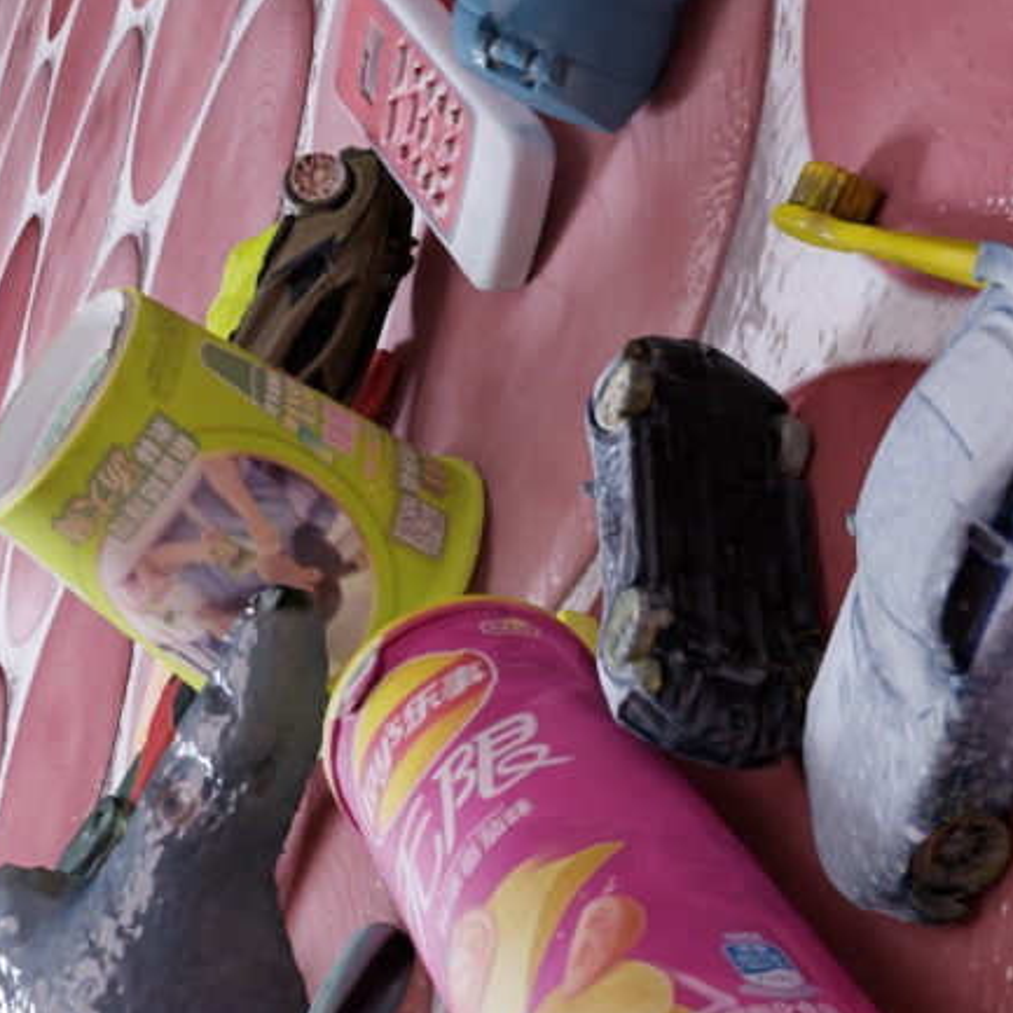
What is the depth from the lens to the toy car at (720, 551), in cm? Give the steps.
Opposite edges: (695, 342), (717, 768)
Real span across the line of sight ≈ 9.1 cm
Span in the image = √((717 - 695)² + (768 - 342)²) = 427 px
Focal length ≈ 2150 px
Depth = focal length × real span / span in the image = 2150 × 9.1 / 427 = 45.8 cm
